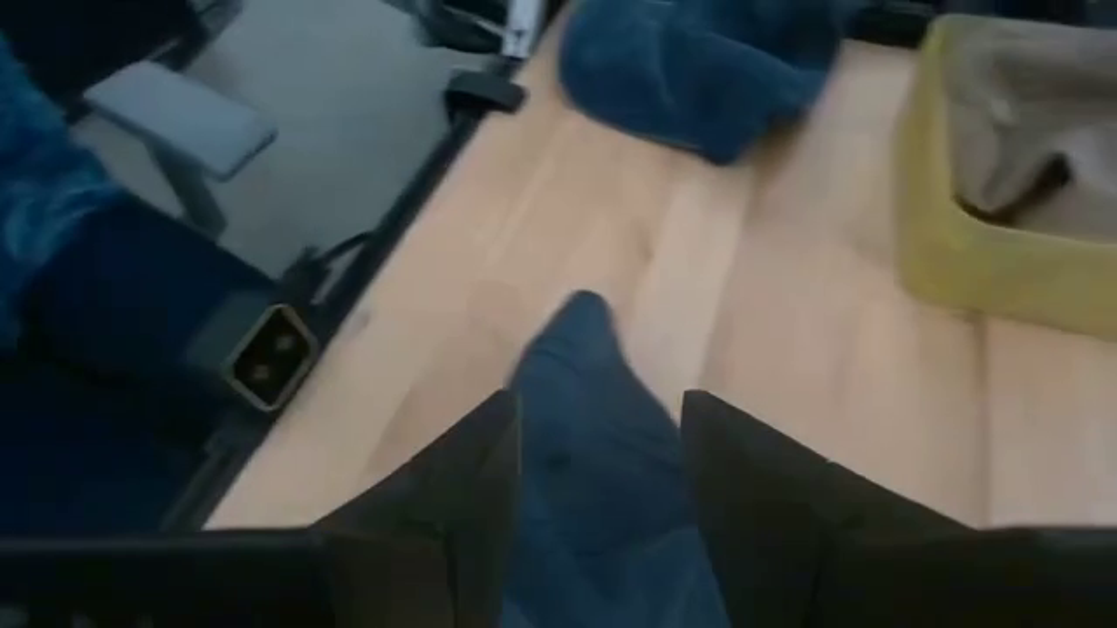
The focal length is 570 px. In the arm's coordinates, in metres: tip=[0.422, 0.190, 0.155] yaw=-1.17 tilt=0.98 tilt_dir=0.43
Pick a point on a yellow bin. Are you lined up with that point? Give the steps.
Yellow bin: pixel (1002, 271)
Where the gripper would land if lowered straight down: (600, 572)
Gap right in the picture ≈ 0.202 m
Gap up in the picture ≈ 0.131 m
Picture right, in the arm's axes = (cos(yaw), sin(yaw)) = (cos(-1.17), sin(-1.17)) = (0.390, -0.921)
Picture up, in the arm's axes = (-sin(yaw), cos(yaw)) = (0.921, 0.390)
Move = gap right × picture right + gap up × picture up = 0.202 × (0.390, -0.921) + 0.131 × (0.921, 0.390) = (0.199, -0.135) m
Goal = tip + move = (0.422, 0.190) + (0.199, -0.135) = (0.621, 0.055) m
Length of the move = √(0.199² + (-0.135)²) = 0.240 m
Lined up (within 0.02 m)? 0.240 ≥ 0.02, so no
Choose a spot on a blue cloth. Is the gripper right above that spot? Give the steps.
Blue cloth: pixel (692, 70)
Where the gripper would land if lowered straight down: (600, 572)
Gap right in the picture ≈ 0.071 m
Gap up in the picture ≈ 0.299 m
Picture right, in the arm's axes = (cos(yaw), sin(yaw)) = (cos(-1.17), sin(-1.17)) = (0.390, -0.921)
Picture up, in the arm's axes = (-sin(yaw), cos(yaw)) = (0.921, 0.390)
Move = gap right × picture right + gap up × picture up = 0.071 × (0.390, -0.921) + 0.299 × (0.921, 0.390) = (0.303, 0.051) m
Goal = tip + move = (0.422, 0.190) + (0.303, 0.051) = (0.725, 0.241) m
Length of the move = √(0.303² + 0.051²) = 0.307 m
Lined up (within 0.02 m)? 0.307 ≥ 0.02, so no
